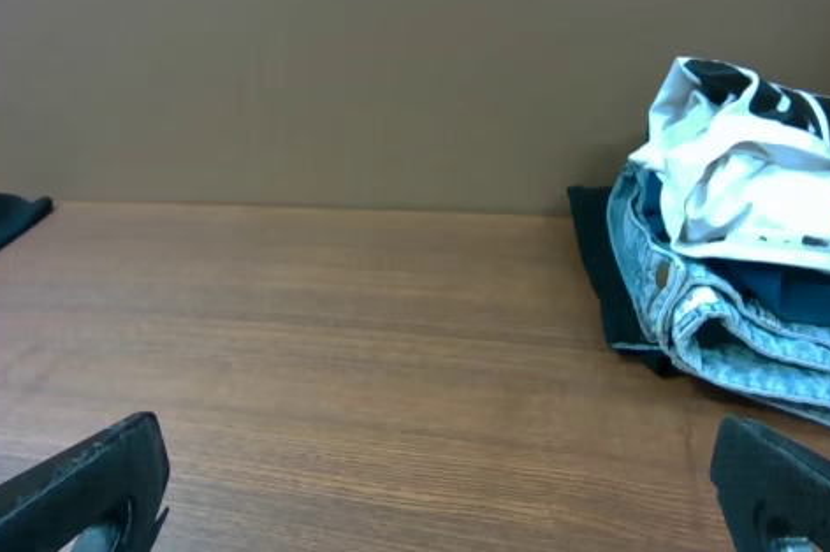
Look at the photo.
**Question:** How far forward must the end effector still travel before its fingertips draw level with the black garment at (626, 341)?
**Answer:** 25.9 cm

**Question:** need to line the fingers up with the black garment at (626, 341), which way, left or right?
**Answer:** right

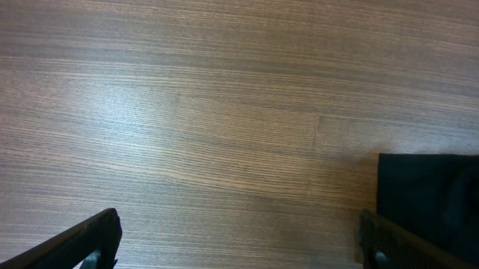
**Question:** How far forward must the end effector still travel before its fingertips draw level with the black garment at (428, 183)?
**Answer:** 15.2 cm

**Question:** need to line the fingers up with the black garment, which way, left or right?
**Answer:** right

